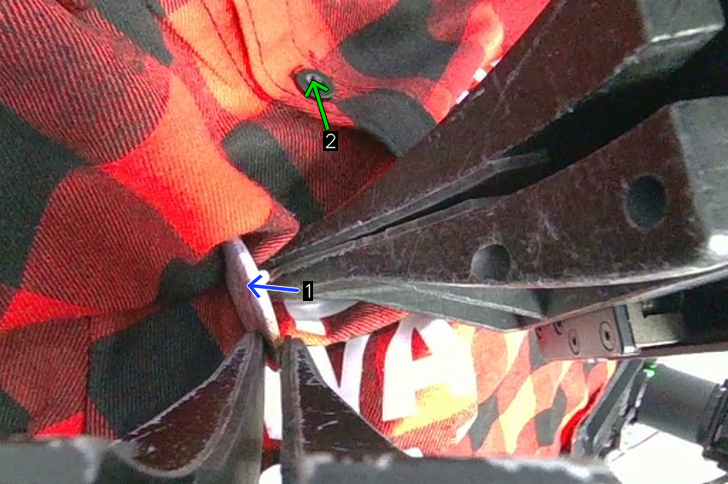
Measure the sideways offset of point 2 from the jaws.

right: 10 millimeters

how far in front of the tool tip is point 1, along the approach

8 millimeters

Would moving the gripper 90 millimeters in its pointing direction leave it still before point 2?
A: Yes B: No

B

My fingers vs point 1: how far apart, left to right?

left: 6 millimeters

